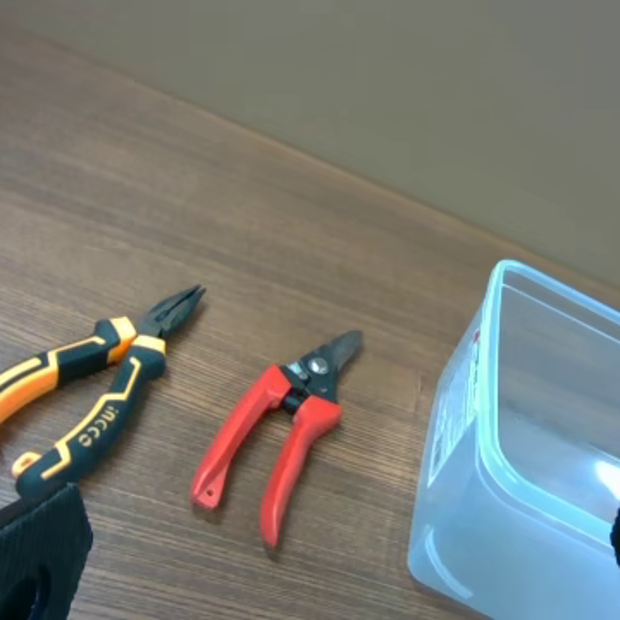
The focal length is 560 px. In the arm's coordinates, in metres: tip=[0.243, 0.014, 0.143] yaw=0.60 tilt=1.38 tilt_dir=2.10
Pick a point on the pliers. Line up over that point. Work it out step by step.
Pliers: at (123, 343)
Going straight down, the gripper lands: below the picture
Error right in the picture ≈ -0.071 m
Error up in the picture ≈ 0.161 m
Picture right, in the arm's axes = (cos(yaw), sin(yaw)) = (cos(0.60), sin(0.60)) = (0.825, 0.565)
Picture up, in the arm's axes = (-sin(yaw), cos(yaw)) = (-0.565, 0.825)
Move = error right × picture right + error up × picture up = -0.071 × (0.825, 0.565) + 0.161 × (-0.565, 0.825) = (-0.150, 0.093) m
New position = tip + move = (0.243, 0.014) + (-0.150, 0.093) = (0.093, 0.107) m
Distance to move = √((-0.150)² + 0.093²) = 0.176 m
Lined up before the move (within 0.02 m)? 0.176 ≥ 0.02, so no
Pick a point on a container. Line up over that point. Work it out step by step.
Container: at (582, 407)
Going straight down, the gripper lands: below the picture
Error right in the picture ≈ 0.213 m
Error up in the picture ≈ 0.200 m
Picture right, in the arm's axes = (cos(yaw), sin(yaw)) = (cos(0.60), sin(0.60)) = (0.825, 0.565)
Picture up, in the arm's axes = (-sin(yaw), cos(yaw)) = (-0.565, 0.825)
Move = error right × picture right + error up × picture up = 0.213 × (0.825, 0.565) + 0.200 × (-0.565, 0.825) = (0.063, 0.285) m
New position = tip + move = (0.243, 0.014) + (0.063, 0.285) = (0.306, 0.299) m
Distance to move = √(0.063² + 0.285²) = 0.292 m
Lined up before the move (within 0.02 m)? 0.292 ≥ 0.02, so no
